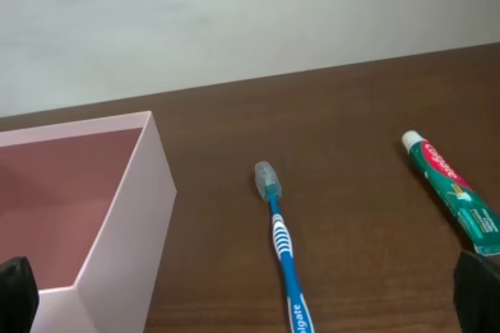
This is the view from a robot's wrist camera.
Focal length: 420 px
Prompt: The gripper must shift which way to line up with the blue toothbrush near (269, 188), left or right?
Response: Horizontally, the blue toothbrush near (269, 188) is offset from the gripper to the right.

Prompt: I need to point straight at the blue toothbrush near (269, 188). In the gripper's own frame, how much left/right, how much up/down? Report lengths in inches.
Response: To center the blue toothbrush near (269, 188) on the tool axis, the gripper moves 1.2 inches right and 5.1 inches down.

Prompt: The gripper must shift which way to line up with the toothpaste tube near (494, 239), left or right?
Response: Horizontally, the toothpaste tube near (494, 239) is offset from the gripper to the right.

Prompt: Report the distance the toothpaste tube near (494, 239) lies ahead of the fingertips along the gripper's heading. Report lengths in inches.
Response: Along the tool axis, the toothpaste tube near (494, 239) sits beyond the tool tip by 6.1 inches.

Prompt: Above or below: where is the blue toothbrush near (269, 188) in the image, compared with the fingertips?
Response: In the image, the blue toothbrush near (269, 188) is above the fingertips.

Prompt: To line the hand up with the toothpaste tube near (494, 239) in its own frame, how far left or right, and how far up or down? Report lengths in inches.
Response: To center the toothpaste tube near (494, 239) on the tool axis, the gripper moves 7.0 inches right and 4.6 inches down.

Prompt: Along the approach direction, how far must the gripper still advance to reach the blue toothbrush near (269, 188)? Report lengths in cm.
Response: Counting only the direction the gripper points, the blue toothbrush near (269, 188) is ahead of the jaw tips by 23.8 centimetres.

